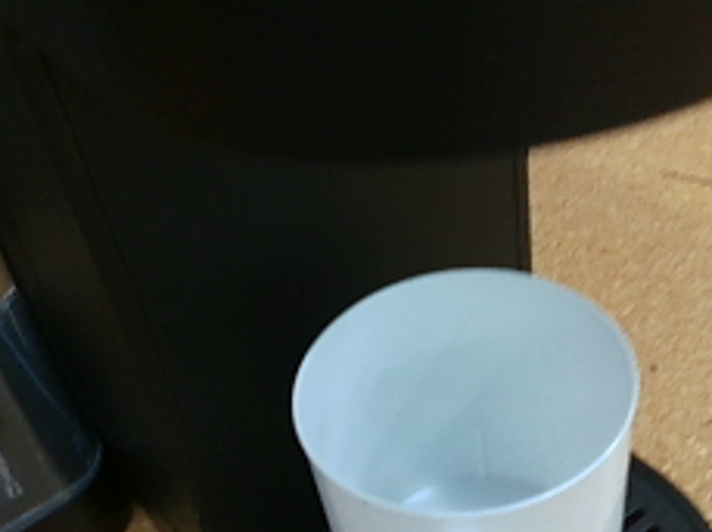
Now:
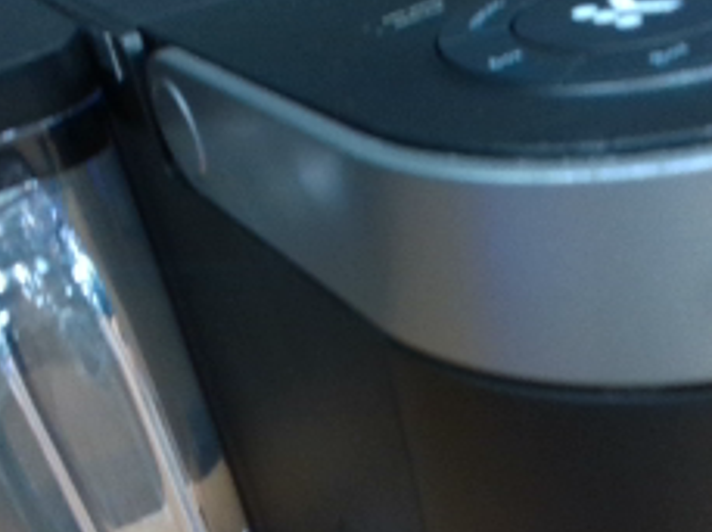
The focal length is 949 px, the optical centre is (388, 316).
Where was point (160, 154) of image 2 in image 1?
out of view
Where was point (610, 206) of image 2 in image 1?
out of view
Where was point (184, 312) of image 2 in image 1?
out of view
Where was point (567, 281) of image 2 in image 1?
out of view
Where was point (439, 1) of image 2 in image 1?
out of view
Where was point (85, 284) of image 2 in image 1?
out of view
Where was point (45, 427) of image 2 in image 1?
out of view
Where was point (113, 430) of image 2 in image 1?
out of view
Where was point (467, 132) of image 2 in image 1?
out of view
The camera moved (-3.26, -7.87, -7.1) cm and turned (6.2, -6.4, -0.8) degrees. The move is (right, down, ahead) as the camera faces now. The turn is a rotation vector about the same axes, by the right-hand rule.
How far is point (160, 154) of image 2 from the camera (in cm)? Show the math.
In image 1: out of view, so can't triangulate
Depth by eye ≈ 23.2 cm
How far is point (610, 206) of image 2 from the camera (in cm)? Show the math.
In image 1: out of view, so can't triangulate
Depth by eye ≈ 12.0 cm
